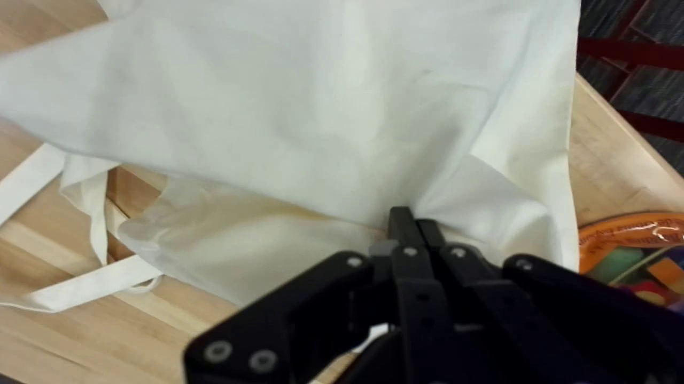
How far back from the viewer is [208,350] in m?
0.083

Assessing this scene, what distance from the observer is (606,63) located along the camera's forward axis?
1.209m

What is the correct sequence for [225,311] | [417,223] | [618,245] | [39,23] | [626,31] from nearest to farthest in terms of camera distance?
1. [417,223]
2. [39,23]
3. [618,245]
4. [225,311]
5. [626,31]

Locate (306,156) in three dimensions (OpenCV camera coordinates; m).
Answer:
(-0.016, -0.016, 0.177)

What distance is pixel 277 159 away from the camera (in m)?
0.177

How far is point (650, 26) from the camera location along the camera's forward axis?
1.107m

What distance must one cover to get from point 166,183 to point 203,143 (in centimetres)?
17.5

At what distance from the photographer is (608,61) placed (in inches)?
47.51

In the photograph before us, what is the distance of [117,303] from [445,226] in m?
0.370

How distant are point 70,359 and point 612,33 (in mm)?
1418

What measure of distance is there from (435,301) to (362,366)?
2.4 cm

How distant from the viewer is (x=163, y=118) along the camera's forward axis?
175 millimetres

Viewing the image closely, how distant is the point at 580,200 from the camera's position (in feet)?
1.150

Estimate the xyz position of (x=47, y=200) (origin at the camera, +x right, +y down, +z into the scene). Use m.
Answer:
(-0.260, 0.007, 0.346)

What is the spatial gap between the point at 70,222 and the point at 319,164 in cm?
29.9

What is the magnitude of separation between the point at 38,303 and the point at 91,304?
4.9 cm

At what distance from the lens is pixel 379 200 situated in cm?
17.3

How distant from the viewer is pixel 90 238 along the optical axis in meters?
0.362

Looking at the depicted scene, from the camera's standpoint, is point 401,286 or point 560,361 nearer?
point 560,361

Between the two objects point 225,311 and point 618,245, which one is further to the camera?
point 225,311

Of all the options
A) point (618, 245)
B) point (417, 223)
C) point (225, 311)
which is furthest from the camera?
point (225, 311)

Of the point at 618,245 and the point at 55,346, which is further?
the point at 55,346

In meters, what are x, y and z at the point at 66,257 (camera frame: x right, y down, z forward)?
(-0.260, 0.062, 0.371)
